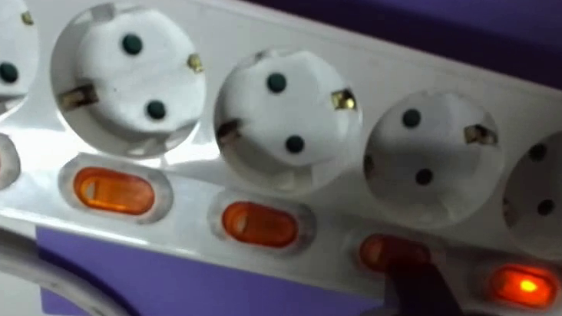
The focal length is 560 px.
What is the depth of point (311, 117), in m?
0.168
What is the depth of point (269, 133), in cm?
16.9
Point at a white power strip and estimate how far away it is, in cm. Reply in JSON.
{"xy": [251, 105], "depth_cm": 16.5}
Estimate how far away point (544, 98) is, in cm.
15.2
